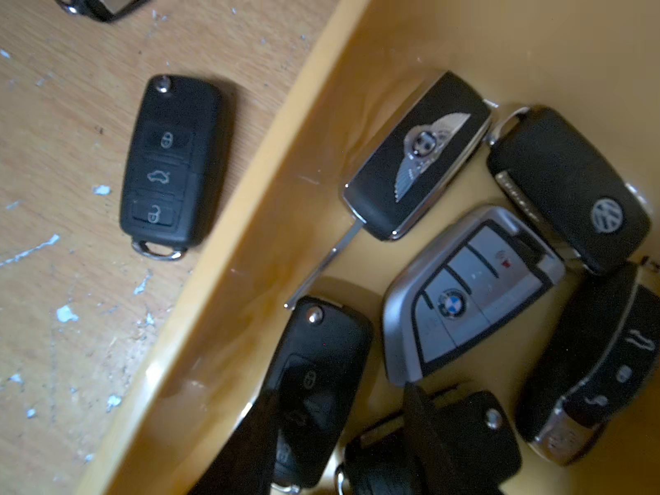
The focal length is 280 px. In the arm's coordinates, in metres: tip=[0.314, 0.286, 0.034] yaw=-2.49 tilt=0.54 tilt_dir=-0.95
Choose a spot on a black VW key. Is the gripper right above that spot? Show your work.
Black VW key: at (567, 189)
Going straight down, the gripper lands at: (335, 395)
Gap right in the image ≈ 0.086 m
Gap up in the image ≈ 0.072 m
Image right, in the arm's axes = (cos(yaw), sin(yaw)) = (cos(-2.49), sin(-2.49)) = (-0.795, -0.606)
Image up, in the arm's axes = (-sin(yaw), cos(yaw)) = (0.606, -0.795)
Move = gap right × image right + gap up × image up = 0.086 × (-0.795, -0.606) + 0.072 × (0.606, -0.795) = (-0.025, -0.109) m
Target = tip + move = (0.314, 0.286) + (-0.025, -0.109) = (0.289, 0.177) m
Distance to move = √((-0.025)² + (-0.109)²) = 0.112 m
Lined up (within 0.02 m)? 0.112 ≥ 0.02, so no
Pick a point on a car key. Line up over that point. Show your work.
Car key: at (322, 377)
Going straight down, the gripper lands at: (335, 395)
Gap right in the image ≈ -0.005 m
Gap up in the image ≈ 0.006 m
Image right, in the arm's axes = (cos(yaw), sin(yaw)) = (cos(-2.49), sin(-2.49)) = (-0.795, -0.606)
Image up, in the arm's axes = (-sin(yaw), cos(yaw)) = (0.606, -0.795)
Move = gap right × image right + gap up × image up = -0.005 × (-0.795, -0.606) + 0.006 × (0.606, -0.795) = (0.008, -0.002) m
Target = tip + move = (0.314, 0.286) + (0.008, -0.002) = (0.322, 0.284) m
Distance to move = √(0.008² + (-0.002)²) = 0.008 m
Lined up already (within 0.02 m)? 0.008 < 0.02, so yes
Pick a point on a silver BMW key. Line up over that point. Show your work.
Silver BMW key: at (470, 296)
Going straight down, the gripper lands at: (335, 395)
Gap right in the image ≈ 0.050 m
Gap up in the image ≈ 0.034 m
Image right, in the arm's axes = (cos(yaw), sin(yaw)) = (cos(-2.49), sin(-2.49)) = (-0.795, -0.606)
Image up, in the arm's axes = (-sin(yaw), cos(yaw)) = (0.606, -0.795)
Move = gap right × image right + gap up × image up = 0.050 × (-0.795, -0.606) + 0.034 × (0.606, -0.795) = (-0.019, -0.057) m
Target = tip + move = (0.314, 0.286) + (-0.019, -0.057) = (0.295, 0.229) m
Distance to move = √((-0.019)² + (-0.057)²) = 0.060 m
Lined up already (within 0.02 m)? 0.060 ≥ 0.02, so no
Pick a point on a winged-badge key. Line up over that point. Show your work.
Winged-badge key: at (417, 159)
Going straight down, the gripper lands at: (335, 395)
Gap right in the image ≈ 0.029 m
Gap up in the image ≈ 0.081 m
Image right, in the arm's axes = (cos(yaw), sin(yaw)) = (cos(-2.49), sin(-2.49)) = (-0.795, -0.606)
Image up, in the arm's axes = (-sin(yaw), cos(yaw)) = (0.606, -0.795)
Move = gap right × image right + gap up × image up = 0.029 × (-0.795, -0.606) + 0.081 × (0.606, -0.795) = (0.026, -0.082) m
Target = tip + move = (0.314, 0.286) + (0.026, -0.082) = (0.340, 0.204) m
Distance to move = √(0.026² + (-0.082)²) = 0.086 m
Lined up already (within 0.02 m)? 0.086 ≥ 0.02, so no
